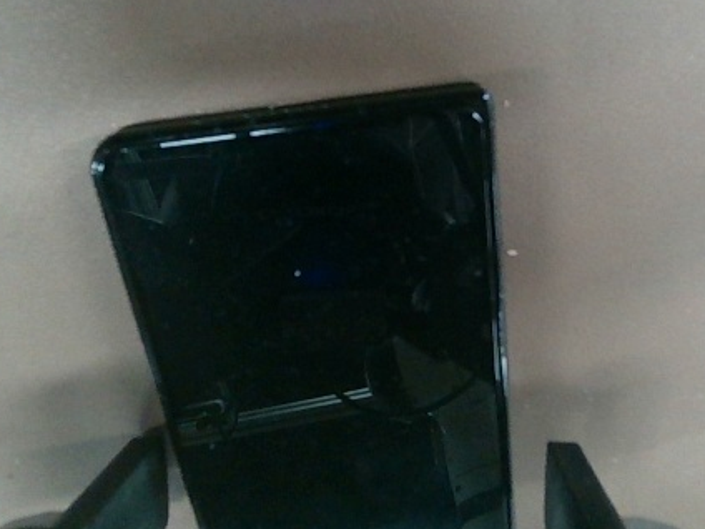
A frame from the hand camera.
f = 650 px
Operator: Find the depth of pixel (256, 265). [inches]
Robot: It's roughly 4.8in from the lens.
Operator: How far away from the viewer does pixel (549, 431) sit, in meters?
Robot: Looks like 0.157m.
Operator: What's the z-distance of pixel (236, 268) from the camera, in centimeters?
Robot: 12.2cm or so.
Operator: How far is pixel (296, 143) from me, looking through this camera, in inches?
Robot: Estimated at 4.5in.
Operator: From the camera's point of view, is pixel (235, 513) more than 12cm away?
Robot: Yes.
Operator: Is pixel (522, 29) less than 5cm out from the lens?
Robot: No.
